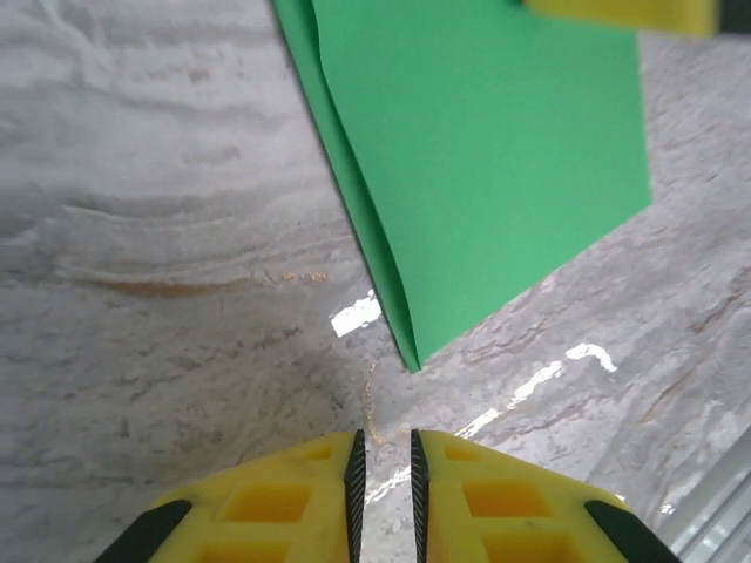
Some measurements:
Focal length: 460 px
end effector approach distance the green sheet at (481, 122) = 3.7 centimeters
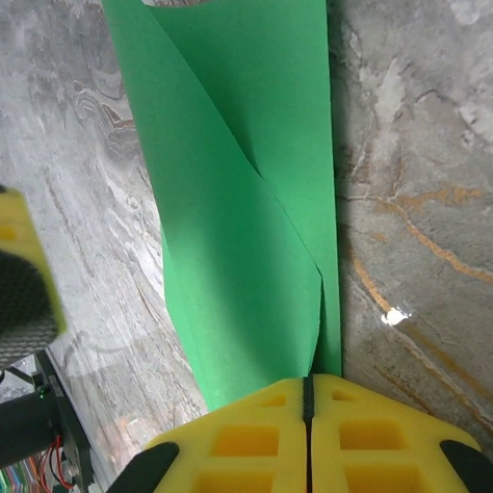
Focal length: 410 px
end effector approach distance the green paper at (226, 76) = 3.5 centimeters
